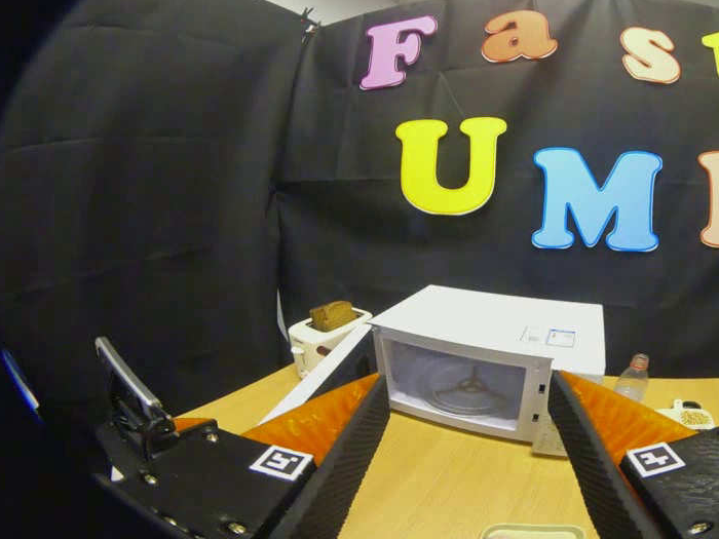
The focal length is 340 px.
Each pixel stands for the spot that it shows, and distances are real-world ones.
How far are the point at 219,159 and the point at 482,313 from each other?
109.3 cm

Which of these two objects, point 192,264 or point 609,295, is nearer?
point 609,295

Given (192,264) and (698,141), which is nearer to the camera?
(698,141)

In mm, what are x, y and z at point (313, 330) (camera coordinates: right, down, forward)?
(-110, 155, 744)

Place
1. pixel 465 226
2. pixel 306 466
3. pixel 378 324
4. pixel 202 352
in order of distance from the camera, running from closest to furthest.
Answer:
1. pixel 306 466
2. pixel 378 324
3. pixel 465 226
4. pixel 202 352

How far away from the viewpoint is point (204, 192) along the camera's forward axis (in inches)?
43.89

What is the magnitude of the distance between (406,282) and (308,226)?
0.440 meters

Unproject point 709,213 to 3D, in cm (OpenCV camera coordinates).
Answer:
(85.6, -14.7, 46.5)

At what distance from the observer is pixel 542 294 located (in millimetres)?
788

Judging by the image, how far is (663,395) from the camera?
0.468m

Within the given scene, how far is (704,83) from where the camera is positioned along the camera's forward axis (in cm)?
37.0

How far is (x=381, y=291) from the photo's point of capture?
42.47 inches

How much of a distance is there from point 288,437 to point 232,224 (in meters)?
1.233

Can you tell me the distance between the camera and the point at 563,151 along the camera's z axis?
2.237 feet

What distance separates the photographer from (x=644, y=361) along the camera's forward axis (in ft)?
1.248

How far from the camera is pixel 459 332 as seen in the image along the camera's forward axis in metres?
0.535

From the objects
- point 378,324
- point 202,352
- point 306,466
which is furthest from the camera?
point 202,352

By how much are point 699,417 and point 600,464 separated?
704 mm

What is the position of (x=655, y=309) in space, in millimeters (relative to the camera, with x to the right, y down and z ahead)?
(750, 145, 600)

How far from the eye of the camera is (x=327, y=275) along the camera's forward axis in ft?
3.936

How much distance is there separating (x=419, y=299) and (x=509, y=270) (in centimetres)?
30.2

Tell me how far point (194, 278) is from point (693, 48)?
187.9 centimetres
